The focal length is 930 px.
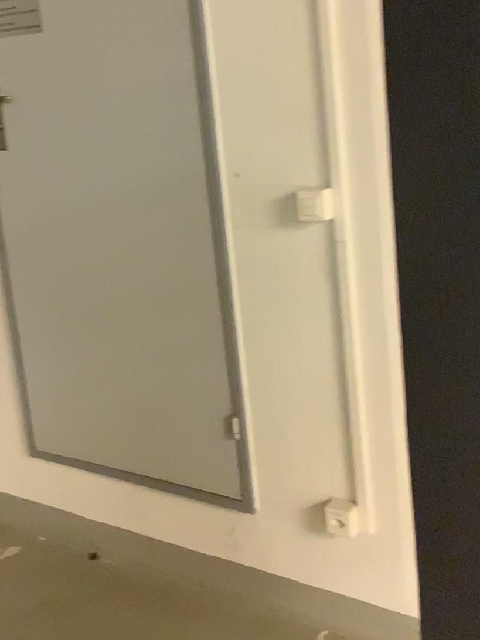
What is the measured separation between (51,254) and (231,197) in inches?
25.7

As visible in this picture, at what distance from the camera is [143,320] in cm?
252

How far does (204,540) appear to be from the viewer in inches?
106

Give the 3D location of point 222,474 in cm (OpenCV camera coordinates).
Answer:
(-5, 41, 254)

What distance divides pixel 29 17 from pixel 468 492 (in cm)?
162

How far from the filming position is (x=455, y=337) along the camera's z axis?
2.07 metres

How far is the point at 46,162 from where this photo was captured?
255 centimetres

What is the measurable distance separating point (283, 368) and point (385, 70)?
78 centimetres

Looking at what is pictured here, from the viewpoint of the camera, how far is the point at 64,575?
9.31 ft

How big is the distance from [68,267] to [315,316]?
775 mm

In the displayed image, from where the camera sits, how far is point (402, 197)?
6.68 feet

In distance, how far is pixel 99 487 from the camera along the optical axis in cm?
286

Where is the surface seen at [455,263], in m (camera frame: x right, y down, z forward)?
(0.46, -0.12, 2.02)

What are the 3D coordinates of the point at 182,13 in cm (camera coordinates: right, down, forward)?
(-13, -73, 216)

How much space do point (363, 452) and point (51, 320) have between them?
1007mm

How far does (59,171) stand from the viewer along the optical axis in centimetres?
253

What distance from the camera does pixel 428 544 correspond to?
89.3 inches
